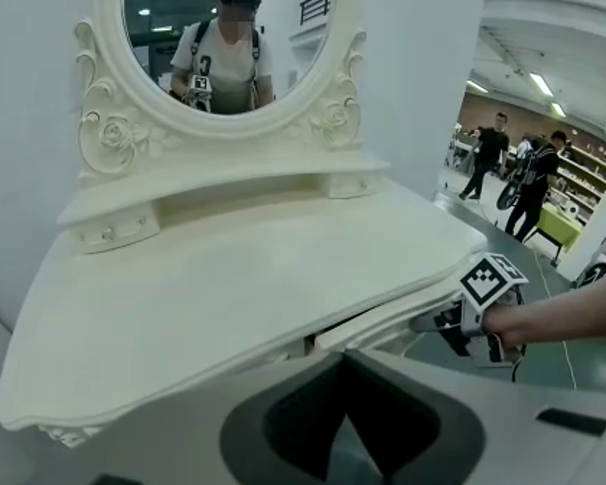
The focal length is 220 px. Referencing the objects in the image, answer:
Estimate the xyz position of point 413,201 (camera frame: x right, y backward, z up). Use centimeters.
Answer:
(31.0, -56.1, 11.9)

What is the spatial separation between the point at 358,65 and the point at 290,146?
0.907 ft

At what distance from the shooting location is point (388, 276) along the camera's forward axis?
331 mm

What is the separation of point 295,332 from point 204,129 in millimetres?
434

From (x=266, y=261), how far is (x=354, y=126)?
45.4 cm

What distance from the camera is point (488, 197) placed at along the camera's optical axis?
10.123 feet

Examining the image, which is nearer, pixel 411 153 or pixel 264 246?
pixel 264 246

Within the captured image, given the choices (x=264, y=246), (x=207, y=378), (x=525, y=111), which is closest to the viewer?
(x=207, y=378)

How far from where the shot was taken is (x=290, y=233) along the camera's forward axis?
422 mm

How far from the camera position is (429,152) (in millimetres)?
780

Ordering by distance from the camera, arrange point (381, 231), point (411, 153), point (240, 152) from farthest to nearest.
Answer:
point (411, 153) → point (240, 152) → point (381, 231)

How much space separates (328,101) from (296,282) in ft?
1.495

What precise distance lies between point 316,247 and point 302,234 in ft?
0.159

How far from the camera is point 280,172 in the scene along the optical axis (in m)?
0.445

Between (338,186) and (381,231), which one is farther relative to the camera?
(338,186)

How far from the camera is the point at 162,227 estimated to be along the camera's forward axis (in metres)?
0.430

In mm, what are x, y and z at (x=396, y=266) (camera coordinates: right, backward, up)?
(159, -350, -42)

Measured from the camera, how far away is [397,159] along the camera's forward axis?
2.377 feet

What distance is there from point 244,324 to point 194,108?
43.2 cm

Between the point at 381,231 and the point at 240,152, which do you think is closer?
the point at 381,231

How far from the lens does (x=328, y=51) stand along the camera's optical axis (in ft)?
1.392

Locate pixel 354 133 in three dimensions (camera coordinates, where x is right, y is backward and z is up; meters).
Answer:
(0.138, -0.569, 0.311)

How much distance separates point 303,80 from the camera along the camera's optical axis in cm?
45.6
